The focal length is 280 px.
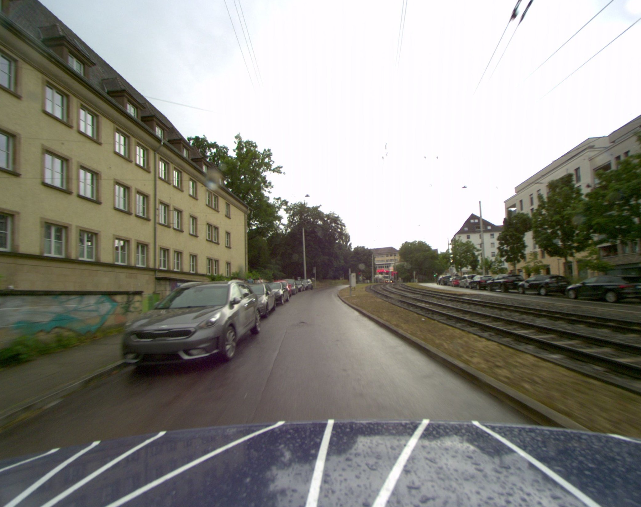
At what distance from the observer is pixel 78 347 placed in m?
6.69

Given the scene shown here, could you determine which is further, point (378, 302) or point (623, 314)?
point (378, 302)

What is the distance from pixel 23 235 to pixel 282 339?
15241 mm

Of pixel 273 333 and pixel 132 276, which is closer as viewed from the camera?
pixel 273 333

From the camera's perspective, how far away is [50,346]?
19.5ft

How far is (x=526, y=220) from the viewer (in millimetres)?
28898

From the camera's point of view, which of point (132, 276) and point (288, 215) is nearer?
point (132, 276)

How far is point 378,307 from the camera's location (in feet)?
42.7

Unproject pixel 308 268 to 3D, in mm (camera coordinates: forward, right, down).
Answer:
(60706, -2530, 3498)

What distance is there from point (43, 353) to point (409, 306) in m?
12.6

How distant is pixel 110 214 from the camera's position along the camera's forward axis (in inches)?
763

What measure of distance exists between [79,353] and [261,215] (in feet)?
137

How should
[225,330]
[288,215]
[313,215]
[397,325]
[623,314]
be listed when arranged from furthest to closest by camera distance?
[288,215] > [313,215] > [623,314] > [397,325] > [225,330]

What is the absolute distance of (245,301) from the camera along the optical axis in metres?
7.57

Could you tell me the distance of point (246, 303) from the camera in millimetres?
7303

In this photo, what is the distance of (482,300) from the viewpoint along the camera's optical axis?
1704 centimetres

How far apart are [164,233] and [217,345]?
22.7 metres

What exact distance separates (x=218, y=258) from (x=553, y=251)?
3303 cm

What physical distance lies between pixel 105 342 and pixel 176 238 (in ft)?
66.1

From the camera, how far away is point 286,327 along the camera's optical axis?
9604 mm

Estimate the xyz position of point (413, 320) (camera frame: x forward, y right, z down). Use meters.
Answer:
(9.00, 3.07, 2.23)

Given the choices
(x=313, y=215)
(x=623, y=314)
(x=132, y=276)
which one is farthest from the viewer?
(x=313, y=215)

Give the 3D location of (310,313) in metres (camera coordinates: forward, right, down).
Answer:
(13.24, -0.46, 2.89)
